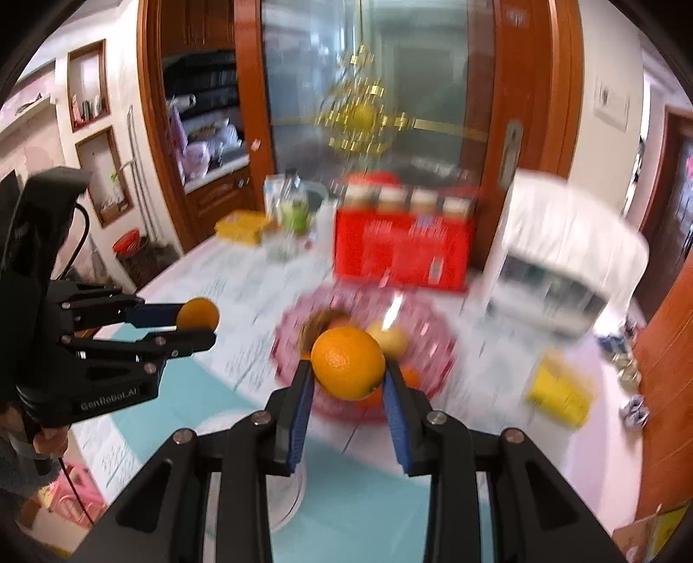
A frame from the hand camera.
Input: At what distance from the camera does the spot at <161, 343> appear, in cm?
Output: 12.0 cm
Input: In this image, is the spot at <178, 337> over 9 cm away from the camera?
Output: yep
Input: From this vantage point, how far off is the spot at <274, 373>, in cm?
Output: 42.4 cm
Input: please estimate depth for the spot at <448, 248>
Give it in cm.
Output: 49.7 cm
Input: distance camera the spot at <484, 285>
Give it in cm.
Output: 51.2 cm
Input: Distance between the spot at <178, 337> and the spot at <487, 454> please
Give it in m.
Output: 0.165 m
